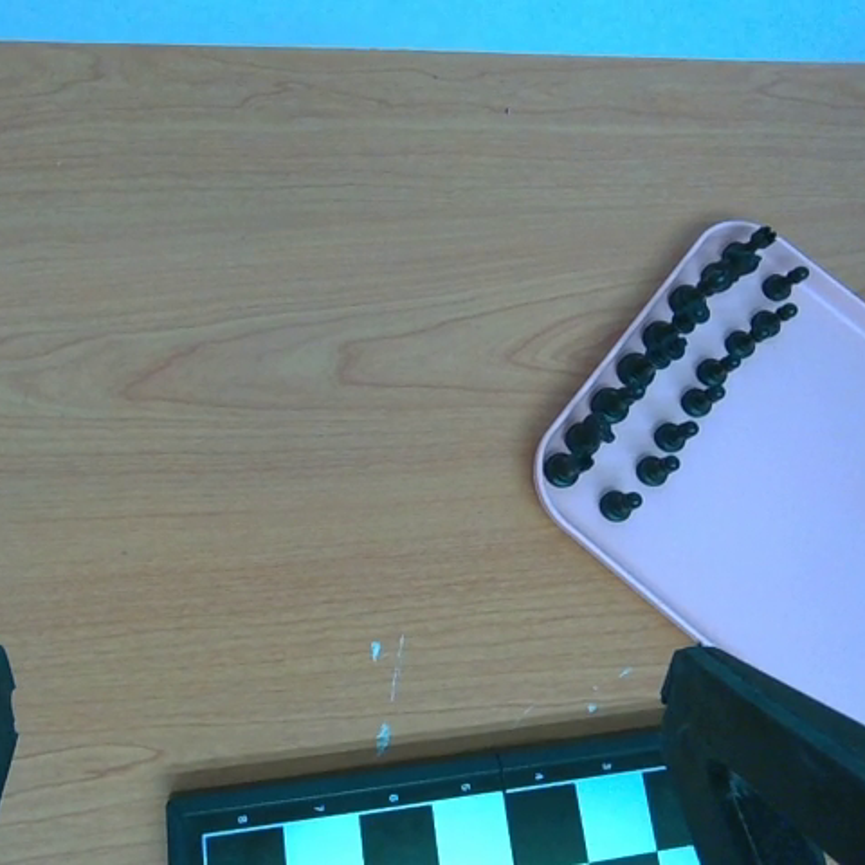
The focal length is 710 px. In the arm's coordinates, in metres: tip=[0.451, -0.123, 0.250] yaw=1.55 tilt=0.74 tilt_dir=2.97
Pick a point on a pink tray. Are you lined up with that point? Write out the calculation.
Pink tray: at (775, 548)
Going straight down, the gripper lands at: (269, 661)
Gap right in the image ≈ 0.258 m
Gap up in the image ≈ 0.054 m
Image right, in the arm's axes = (cos(yaw), sin(yaw)) = (cos(1.55), sin(1.55)) = (0.021, 1.000)
Image up, in the arm's axes = (-sin(yaw), cos(yaw)) = (-1.000, 0.021)
Move = gap right × image right + gap up × image up = 0.258 × (0.021, 1.000) + 0.054 × (-1.000, 0.021) = (-0.049, 0.259) m
Goal = tip + move = (0.451, -0.123) + (-0.049, 0.259) = (0.402, 0.136) m
Length of the move = √((-0.049)² + 0.259²) = 0.264 m
Lined up (within 0.02 m)? 0.264 ≥ 0.02, so no
